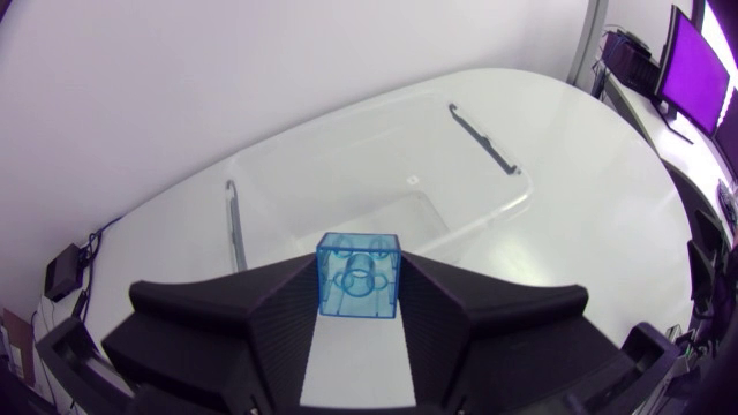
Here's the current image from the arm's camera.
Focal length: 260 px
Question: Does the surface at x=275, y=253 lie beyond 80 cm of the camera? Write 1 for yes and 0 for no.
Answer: 0

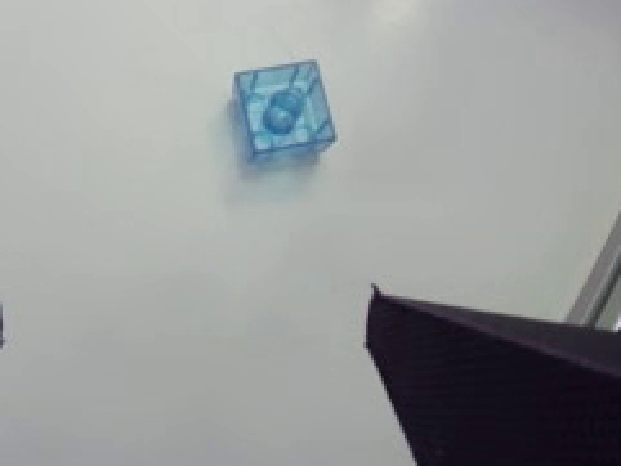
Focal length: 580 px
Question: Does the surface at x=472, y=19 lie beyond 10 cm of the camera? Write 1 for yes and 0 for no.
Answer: 1

